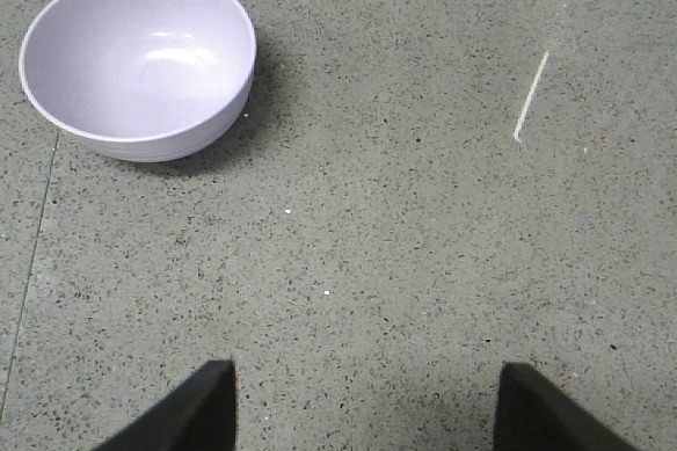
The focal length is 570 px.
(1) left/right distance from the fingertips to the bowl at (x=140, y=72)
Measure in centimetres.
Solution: left: 14.9 cm
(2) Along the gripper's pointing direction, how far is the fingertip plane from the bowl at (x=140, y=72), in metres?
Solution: 0.305 m
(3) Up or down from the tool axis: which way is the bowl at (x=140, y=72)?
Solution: up
